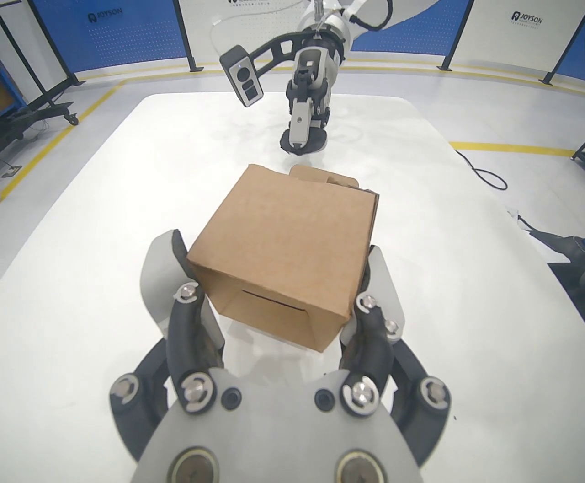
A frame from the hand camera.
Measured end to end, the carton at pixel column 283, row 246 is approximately 110 millimetres.
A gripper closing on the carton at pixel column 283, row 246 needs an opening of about 78 millimetres.
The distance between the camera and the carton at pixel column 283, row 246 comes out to 103 millimetres.
